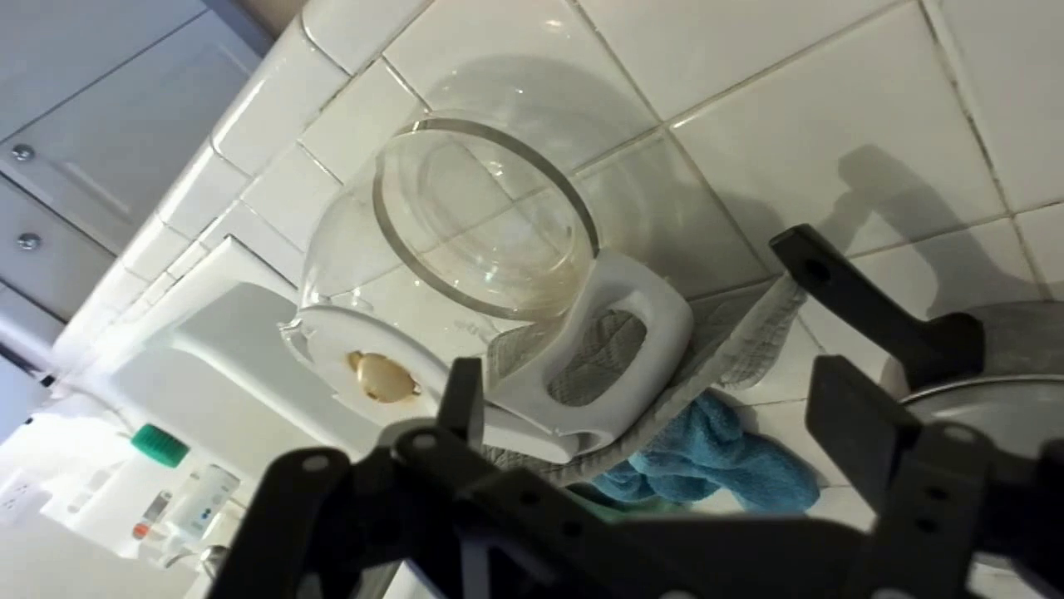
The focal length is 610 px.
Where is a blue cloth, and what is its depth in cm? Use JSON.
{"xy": [703, 456], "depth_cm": 43.9}
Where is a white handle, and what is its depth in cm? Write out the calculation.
Location: (626, 288)
Edge pixels: (561, 327), (651, 401)
Apparent span = sqrt((651 - 561)^2 + (401 - 327)^2) = 117 px
Physical span ≈ 4.9 cm
Depth = focal length * physical span / apparent span = 610 * 4.9 / 117 = 25.5 cm
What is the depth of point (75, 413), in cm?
121.1
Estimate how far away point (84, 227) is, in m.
1.113
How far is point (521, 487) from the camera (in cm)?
9.5
